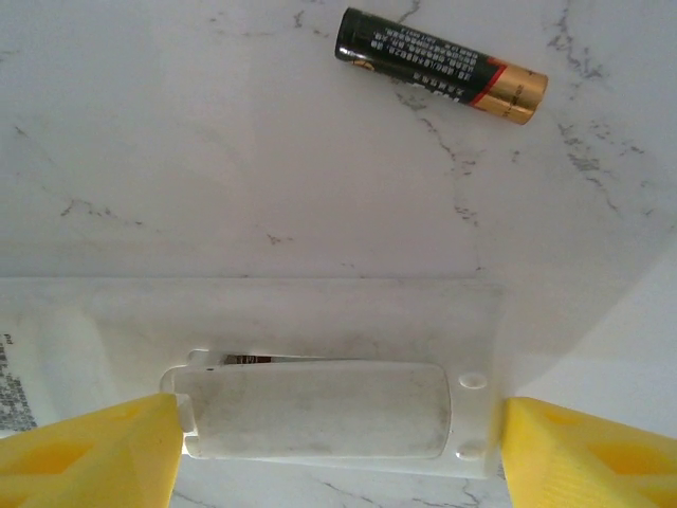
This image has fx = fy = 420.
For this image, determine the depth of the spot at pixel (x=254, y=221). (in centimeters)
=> 10.8 centimeters
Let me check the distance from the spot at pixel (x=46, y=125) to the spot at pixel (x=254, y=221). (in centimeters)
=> 6.0 centimeters
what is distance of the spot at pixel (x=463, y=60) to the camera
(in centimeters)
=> 8.1 centimeters
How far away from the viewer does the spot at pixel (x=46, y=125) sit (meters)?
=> 0.107 meters
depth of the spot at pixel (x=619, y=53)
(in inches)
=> 3.4 inches
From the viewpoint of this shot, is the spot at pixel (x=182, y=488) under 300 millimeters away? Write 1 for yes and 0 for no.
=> 1
